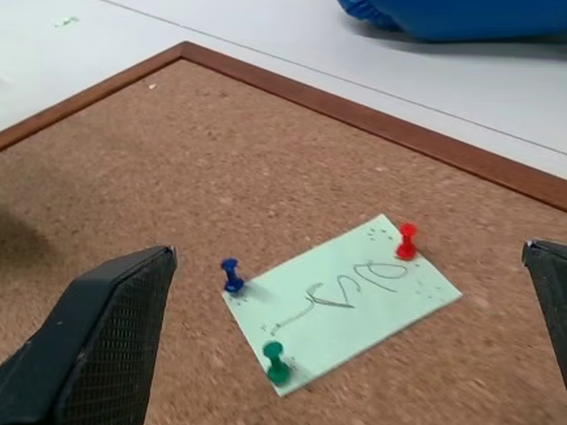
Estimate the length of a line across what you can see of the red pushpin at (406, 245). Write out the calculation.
True span ≈ 1.6 cm
Edge pixels: (406, 222), (406, 260)
Apparent span = 260 - 222 = 38 px
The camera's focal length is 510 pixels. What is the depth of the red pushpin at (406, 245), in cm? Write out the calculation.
Distance from the camera = focal length * true span / apparent span = 510 * 1.6 / 38 = 21.5 cm
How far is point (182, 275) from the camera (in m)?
0.211
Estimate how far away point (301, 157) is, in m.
0.264
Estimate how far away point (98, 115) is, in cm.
31.6
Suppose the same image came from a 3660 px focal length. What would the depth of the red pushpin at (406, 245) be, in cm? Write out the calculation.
Distance from the camera = focal length * true span / apparent span = 3660 * 1.6 / 38 = 154.1 cm
